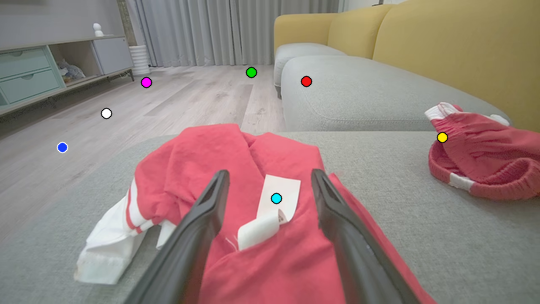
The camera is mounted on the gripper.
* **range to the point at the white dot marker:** 1515 mm.
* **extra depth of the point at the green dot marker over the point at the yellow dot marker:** 2470 mm.
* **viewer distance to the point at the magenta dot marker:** 2330 mm.
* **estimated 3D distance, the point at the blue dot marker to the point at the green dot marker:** 2096 mm.
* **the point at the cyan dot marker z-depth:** 137 mm.
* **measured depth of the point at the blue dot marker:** 1100 mm.
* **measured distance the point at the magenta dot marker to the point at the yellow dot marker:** 2808 mm.
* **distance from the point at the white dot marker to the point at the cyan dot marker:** 1894 mm.
